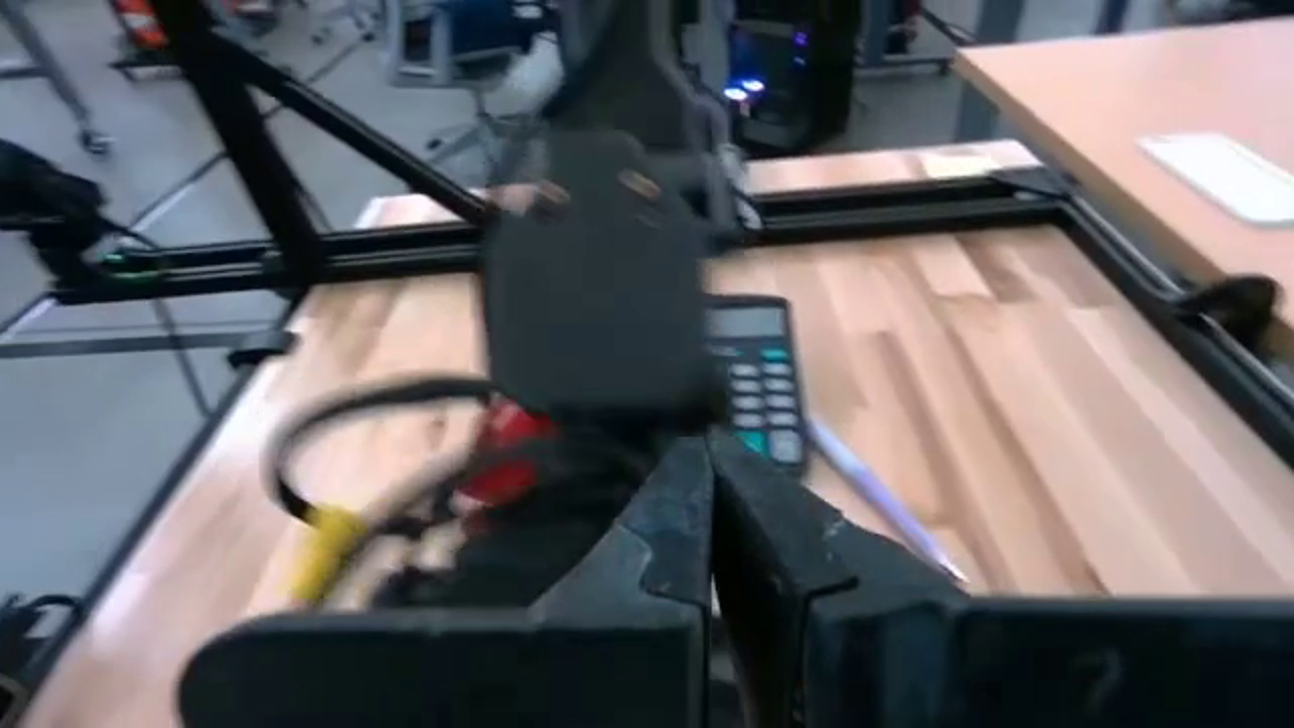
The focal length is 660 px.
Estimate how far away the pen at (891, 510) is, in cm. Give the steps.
Actual size: about 13.3 cm
Opposite edges: (806, 422), (961, 581)
Apparent size = sqrt((961 - 806)^2 + (581 - 422)^2) = 222 px
Depth = focal length * actual size / apparent size = 660 * 13.3 / 222 = 39.5 cm
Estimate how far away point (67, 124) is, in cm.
356.9
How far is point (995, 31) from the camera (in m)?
1.956
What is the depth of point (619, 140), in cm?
17.3
